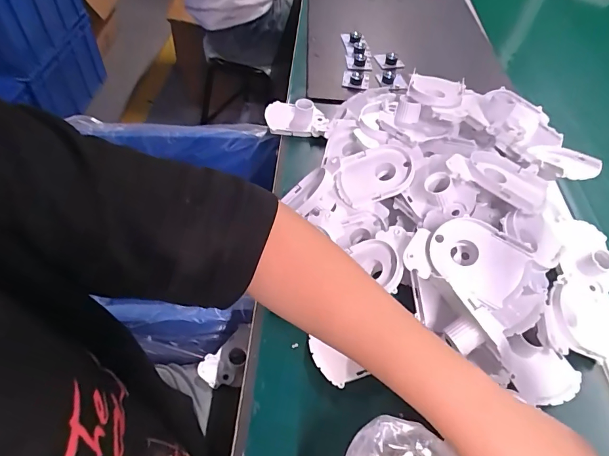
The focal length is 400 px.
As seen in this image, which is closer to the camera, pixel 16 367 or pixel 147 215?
pixel 16 367

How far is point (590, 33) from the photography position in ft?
3.782

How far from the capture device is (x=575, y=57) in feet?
4.026

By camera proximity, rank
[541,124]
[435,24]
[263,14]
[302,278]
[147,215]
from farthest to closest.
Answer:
[263,14], [435,24], [541,124], [302,278], [147,215]

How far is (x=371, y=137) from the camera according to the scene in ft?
1.590

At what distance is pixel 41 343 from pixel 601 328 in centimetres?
48.4

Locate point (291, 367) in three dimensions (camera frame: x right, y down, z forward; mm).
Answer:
(-12, 130, 373)

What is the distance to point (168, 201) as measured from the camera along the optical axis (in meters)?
0.254

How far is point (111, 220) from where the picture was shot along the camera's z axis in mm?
234

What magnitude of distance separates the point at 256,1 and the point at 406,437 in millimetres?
1085

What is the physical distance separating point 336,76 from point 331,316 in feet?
1.707

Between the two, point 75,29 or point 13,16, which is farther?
point 75,29

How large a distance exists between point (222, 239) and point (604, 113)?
4.833 ft

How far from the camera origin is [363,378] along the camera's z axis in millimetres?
365

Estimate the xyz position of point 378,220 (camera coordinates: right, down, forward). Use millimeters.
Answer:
(83, -8, 447)

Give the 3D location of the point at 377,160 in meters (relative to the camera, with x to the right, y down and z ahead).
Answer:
(0.084, -0.079, 0.466)

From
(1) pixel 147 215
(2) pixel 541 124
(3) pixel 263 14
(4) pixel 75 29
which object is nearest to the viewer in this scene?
(1) pixel 147 215

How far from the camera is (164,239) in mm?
254

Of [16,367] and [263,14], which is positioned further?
[263,14]

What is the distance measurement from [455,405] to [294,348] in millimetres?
176

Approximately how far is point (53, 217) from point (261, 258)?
0.429ft

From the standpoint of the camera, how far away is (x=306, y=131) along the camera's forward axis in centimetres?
58.2

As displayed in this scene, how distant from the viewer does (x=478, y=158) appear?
0.422 meters
